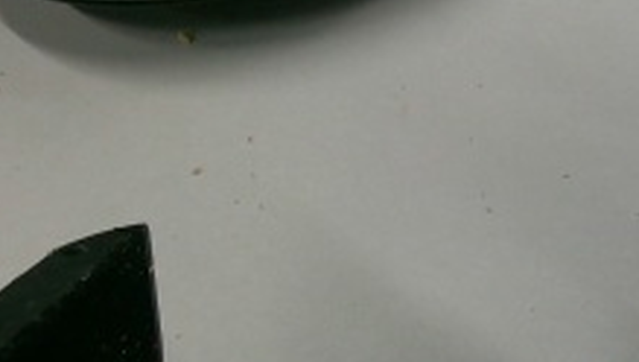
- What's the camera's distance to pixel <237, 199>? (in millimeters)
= 156
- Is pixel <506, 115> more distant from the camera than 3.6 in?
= Yes
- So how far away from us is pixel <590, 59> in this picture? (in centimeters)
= 15.5
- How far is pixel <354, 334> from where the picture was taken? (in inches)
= 5.1
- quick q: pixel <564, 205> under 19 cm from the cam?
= Yes
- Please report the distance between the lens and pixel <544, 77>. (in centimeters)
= 15.5
